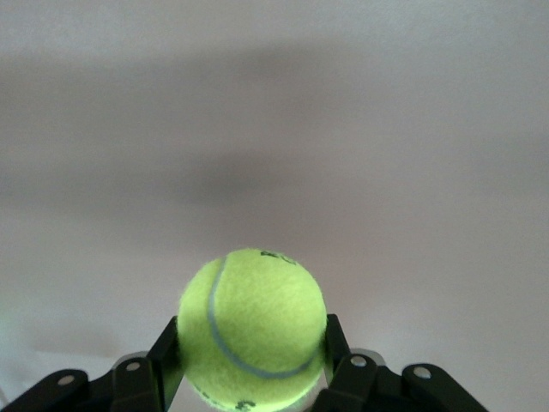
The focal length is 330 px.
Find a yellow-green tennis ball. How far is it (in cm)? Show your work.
Location: (252, 317)
Edges: (177, 330), (324, 330)
Size in pixels = 324 − 177 = 147 px
True size ≈ 5.6 cm
Distance = focal length × true size / size in pixels = 330 × 5.6 / 147 = 12.6 cm
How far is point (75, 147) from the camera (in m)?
0.428
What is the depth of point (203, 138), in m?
0.394
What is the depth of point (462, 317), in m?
0.456
